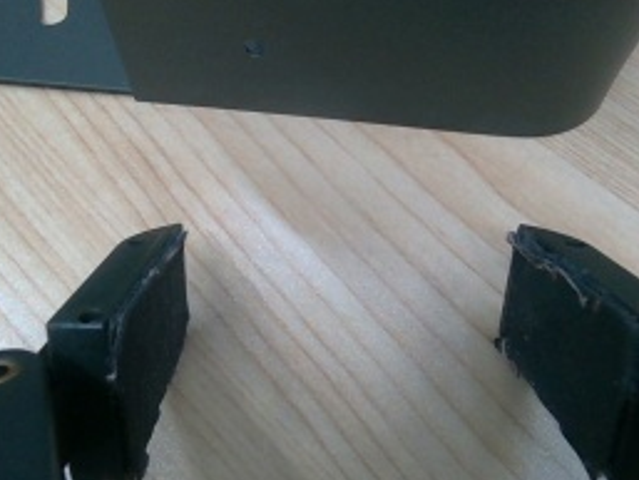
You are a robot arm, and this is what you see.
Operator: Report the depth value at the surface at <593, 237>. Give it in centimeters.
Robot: ~12.0 centimeters
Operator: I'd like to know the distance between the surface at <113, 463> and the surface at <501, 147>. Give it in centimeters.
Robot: ~10.8 centimeters
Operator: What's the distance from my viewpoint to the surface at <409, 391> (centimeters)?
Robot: ~10.2 centimeters
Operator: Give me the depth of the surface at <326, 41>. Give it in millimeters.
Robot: ~114 millimeters
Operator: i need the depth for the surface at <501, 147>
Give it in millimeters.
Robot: ~131 millimeters
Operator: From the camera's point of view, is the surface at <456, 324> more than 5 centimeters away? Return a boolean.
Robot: true
